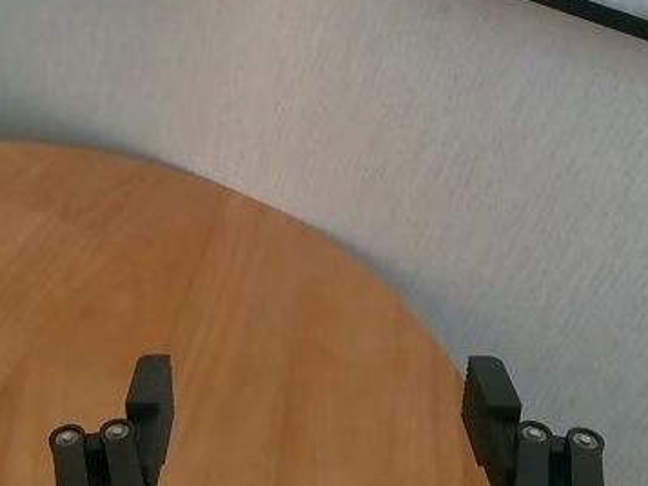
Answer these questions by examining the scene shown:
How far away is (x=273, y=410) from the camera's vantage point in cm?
44.1

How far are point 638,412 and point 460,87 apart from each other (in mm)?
296

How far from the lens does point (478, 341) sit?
61.1 cm

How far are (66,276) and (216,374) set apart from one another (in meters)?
0.129

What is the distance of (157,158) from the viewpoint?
638mm

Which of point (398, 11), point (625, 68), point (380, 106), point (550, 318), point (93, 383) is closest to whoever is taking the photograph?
point (93, 383)

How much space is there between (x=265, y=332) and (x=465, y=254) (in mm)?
181

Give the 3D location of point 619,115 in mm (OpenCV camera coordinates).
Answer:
(196, -86, 485)

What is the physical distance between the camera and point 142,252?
525 mm

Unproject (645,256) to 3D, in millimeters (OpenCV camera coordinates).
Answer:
(228, 9, 527)

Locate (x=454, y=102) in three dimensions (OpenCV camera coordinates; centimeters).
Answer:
(9.4, -10.2, 52.0)

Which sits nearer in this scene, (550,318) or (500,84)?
(500,84)

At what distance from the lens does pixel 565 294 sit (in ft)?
1.850

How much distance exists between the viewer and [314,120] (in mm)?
566

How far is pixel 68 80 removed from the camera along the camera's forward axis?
63.3cm

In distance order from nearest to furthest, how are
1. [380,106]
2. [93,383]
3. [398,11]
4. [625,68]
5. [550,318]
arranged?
[93,383] → [625,68] → [398,11] → [380,106] → [550,318]

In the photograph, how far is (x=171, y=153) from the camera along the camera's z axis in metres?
0.630

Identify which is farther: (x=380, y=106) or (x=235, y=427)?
(x=380, y=106)

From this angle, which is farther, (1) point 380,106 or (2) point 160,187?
(2) point 160,187

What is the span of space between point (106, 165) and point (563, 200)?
370mm

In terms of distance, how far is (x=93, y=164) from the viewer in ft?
1.975

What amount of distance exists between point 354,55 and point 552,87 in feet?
0.464

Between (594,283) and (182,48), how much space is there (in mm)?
371
